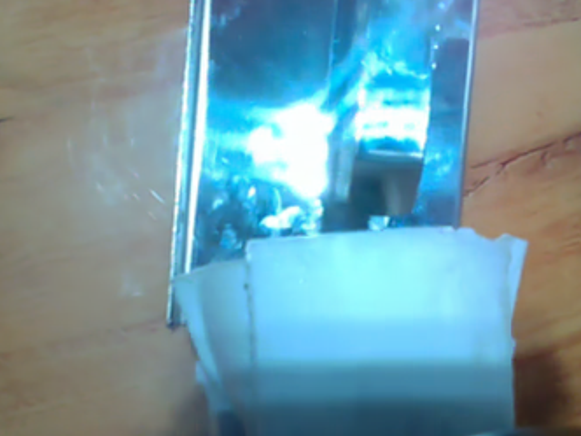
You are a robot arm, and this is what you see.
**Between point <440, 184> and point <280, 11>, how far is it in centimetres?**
About 8.3 centimeters

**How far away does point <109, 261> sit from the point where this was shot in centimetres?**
About 27.8 centimeters

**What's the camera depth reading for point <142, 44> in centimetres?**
About 28.3 centimeters

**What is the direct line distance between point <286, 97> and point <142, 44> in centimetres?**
About 5.5 centimeters

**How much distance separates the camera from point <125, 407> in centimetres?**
About 27.6 centimeters

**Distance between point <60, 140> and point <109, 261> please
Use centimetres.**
About 4.6 centimeters

